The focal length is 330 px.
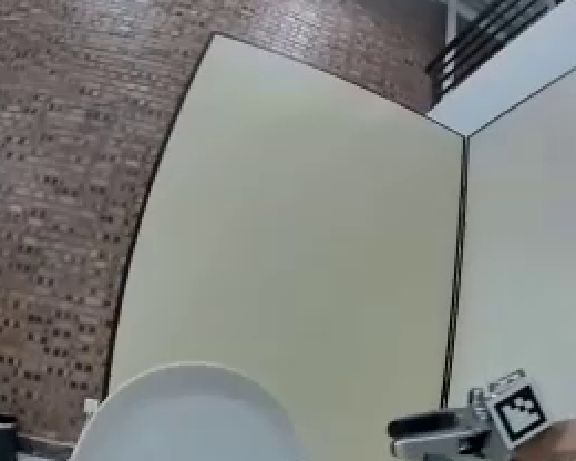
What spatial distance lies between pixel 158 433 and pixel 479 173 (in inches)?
42.14

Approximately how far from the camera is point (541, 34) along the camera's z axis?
5.198ft

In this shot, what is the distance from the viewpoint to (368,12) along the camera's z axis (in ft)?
10.829

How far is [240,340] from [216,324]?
6.6 cm

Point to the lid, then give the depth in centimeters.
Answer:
(178,415), 43.6 centimeters

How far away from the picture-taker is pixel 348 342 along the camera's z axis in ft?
2.674

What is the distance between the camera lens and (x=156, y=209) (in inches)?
31.46

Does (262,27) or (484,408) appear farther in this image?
(262,27)

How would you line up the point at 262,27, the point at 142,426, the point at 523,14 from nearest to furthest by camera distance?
the point at 142,426 → the point at 523,14 → the point at 262,27

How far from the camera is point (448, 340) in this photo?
87.7 cm

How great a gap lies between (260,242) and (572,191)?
75.5 cm

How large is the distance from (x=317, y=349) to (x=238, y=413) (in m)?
0.366

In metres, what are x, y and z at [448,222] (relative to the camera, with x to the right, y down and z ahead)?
(0.499, -0.037, 0.982)

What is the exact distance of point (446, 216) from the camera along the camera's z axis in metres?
0.986

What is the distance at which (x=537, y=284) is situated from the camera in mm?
635

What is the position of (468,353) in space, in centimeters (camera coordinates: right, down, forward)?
(49.4, 33.4, 79.3)

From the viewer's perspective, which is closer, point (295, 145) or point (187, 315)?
point (187, 315)

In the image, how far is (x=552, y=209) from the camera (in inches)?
25.55
